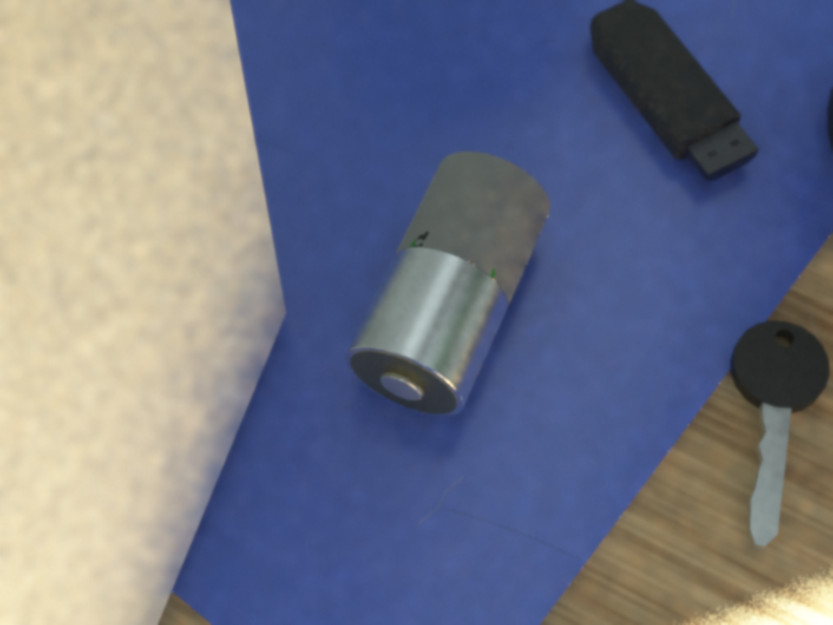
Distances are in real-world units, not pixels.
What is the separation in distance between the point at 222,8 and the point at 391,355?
8.6cm

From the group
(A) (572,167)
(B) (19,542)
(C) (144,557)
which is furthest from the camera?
(A) (572,167)

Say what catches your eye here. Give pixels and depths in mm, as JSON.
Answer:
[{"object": "plug", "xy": [671, 88], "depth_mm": 298}]

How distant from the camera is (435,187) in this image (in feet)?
0.892

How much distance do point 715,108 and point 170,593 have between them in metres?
0.160

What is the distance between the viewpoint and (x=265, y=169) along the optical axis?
11.75 inches

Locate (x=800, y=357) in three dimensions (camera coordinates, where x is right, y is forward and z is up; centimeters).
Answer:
(8.1, 27.4, -0.9)

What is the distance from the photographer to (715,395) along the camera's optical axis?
0.275m

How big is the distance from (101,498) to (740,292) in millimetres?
152

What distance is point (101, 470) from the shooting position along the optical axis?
192 mm

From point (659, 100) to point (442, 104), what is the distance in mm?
50

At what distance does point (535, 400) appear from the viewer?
10.76 inches

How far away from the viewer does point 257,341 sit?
26.1 centimetres

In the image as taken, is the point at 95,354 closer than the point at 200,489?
Yes

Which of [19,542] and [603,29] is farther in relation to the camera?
[603,29]

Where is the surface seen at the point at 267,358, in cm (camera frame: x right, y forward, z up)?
(-3.2, 27.7, -1.0)

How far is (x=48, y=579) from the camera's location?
18.3 cm

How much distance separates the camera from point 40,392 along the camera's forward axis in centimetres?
16.2
